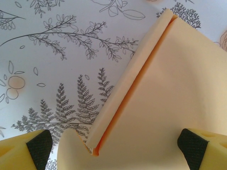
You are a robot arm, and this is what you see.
Does the end effector need a leftward or rightward shift to align with the paper box at x=177, y=88?
a) left b) right
b)
Quick one: depth of the paper box at x=177, y=88?
a) 6.2 cm b) 3.5 cm c) 11.1 cm d) 2.0 cm
c)
